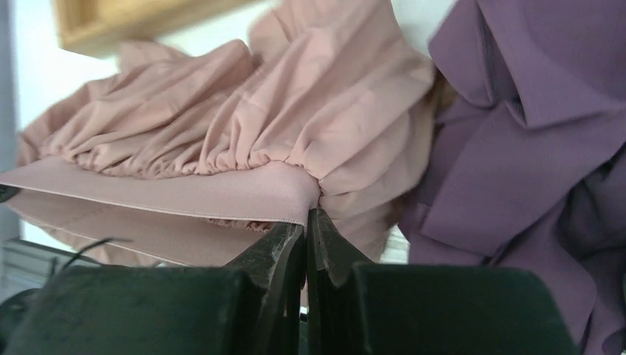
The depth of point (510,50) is 15 cm.
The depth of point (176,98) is 25 cm.
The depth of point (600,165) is 18 cm.
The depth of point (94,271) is 3 cm.
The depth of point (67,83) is 49 cm.
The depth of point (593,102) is 15 cm.
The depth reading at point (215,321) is 3 cm.
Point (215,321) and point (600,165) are 23 cm apart.
